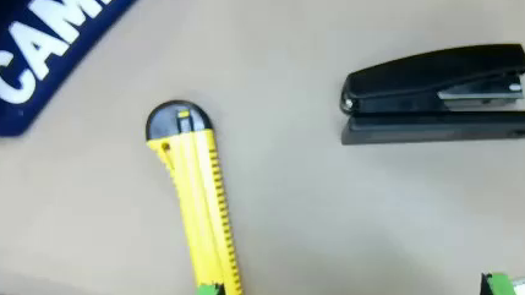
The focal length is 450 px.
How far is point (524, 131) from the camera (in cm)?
25.0
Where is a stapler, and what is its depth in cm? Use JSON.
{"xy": [426, 97], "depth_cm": 23.7}
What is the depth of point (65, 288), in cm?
22.5
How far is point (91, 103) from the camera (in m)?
0.239
